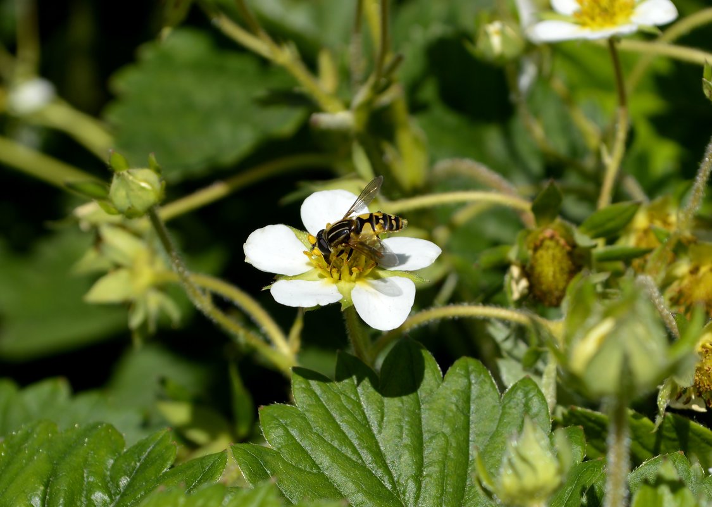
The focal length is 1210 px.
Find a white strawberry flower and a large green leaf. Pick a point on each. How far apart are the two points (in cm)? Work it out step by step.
White strawberry flower: pixel (343, 283), depth ~ 15.0 cm
Large green leaf: pixel (195, 106), depth ~ 22.5 cm
Gap in the image plane ~ 4.2 cm
Depth gap = 22.5 - 15.0 = 7.5 cm
Straight-line distance = sqrt(gap in the image plane**2 + depth gap**2) = sqrt(4.2**2 + 7.5**2) = 8.6 cm
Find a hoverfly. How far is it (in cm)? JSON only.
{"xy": [359, 231], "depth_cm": 15.2}
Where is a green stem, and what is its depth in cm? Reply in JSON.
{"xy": [462, 313], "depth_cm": 15.1}
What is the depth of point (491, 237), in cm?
20.2
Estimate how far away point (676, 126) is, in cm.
20.3
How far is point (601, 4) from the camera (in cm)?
16.7
